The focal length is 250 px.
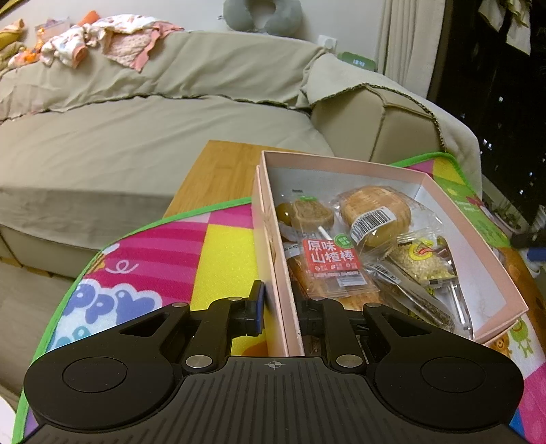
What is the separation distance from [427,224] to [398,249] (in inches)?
2.09

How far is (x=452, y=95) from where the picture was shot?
63.5 cm

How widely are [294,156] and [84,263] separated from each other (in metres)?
0.615

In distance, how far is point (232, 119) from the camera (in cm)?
66.0

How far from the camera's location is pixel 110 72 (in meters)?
0.726

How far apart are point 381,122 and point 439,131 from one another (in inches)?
4.68

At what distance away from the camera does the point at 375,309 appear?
0.086 metres

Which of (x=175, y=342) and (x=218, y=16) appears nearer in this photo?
(x=175, y=342)

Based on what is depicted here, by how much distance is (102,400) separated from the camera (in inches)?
1.49

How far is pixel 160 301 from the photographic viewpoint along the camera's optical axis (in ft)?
0.529

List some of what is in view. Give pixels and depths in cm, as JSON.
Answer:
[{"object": "pink box", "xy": [478, 246], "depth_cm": 17.5}]

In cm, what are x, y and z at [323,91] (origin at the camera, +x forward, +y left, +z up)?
(61.4, -13.3, 36.3)

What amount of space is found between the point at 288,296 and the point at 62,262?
0.738 m

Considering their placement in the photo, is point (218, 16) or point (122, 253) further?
point (218, 16)

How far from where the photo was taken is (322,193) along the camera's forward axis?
0.785 feet

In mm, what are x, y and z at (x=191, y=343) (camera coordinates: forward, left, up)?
(65, 24, -34)

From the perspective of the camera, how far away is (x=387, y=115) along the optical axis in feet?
1.222
